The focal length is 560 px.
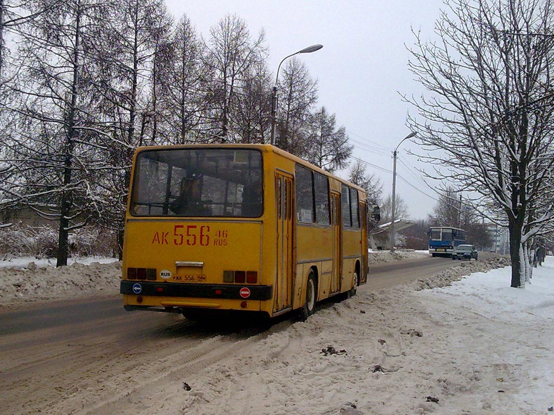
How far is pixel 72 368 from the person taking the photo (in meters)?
6.71

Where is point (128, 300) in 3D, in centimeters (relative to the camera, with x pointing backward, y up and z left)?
(-899, -149, 239)

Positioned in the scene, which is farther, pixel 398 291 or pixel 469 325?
pixel 398 291

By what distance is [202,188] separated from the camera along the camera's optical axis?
903 centimetres

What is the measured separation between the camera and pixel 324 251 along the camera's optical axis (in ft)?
39.1

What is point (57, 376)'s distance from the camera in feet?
20.7

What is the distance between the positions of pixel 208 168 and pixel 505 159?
11854 mm

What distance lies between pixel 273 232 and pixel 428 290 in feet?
32.2

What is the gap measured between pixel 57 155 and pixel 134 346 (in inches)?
489

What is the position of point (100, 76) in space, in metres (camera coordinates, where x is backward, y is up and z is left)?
(-19.90, 4.67, 6.27)

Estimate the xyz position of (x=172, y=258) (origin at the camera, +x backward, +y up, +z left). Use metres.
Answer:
(-8.85, -0.81, 1.66)

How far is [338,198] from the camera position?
43.6ft

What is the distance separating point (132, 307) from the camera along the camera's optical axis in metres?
8.97

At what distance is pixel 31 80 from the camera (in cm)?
1834

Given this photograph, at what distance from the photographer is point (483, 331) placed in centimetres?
981

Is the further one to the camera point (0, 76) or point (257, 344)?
point (0, 76)

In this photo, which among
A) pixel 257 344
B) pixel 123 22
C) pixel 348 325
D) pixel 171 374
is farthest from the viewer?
pixel 123 22

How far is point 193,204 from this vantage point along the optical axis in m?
8.98

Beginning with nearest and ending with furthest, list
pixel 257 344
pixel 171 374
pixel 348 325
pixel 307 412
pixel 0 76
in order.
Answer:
pixel 307 412 → pixel 171 374 → pixel 257 344 → pixel 348 325 → pixel 0 76

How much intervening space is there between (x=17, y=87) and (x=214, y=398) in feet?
48.6

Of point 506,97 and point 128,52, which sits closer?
point 506,97

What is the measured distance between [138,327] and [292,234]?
3.19m

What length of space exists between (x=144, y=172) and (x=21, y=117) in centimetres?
1046
